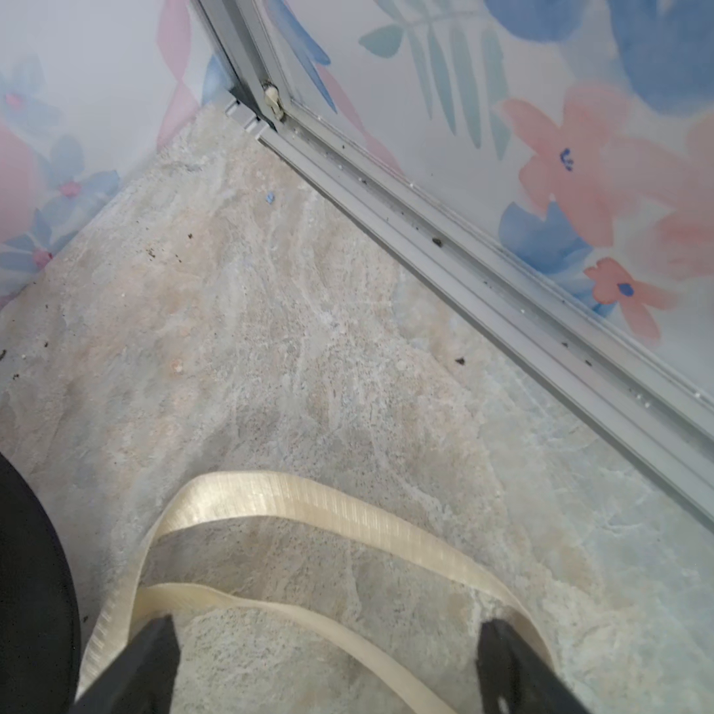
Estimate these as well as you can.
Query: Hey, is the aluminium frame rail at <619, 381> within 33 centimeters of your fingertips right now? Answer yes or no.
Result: Yes.
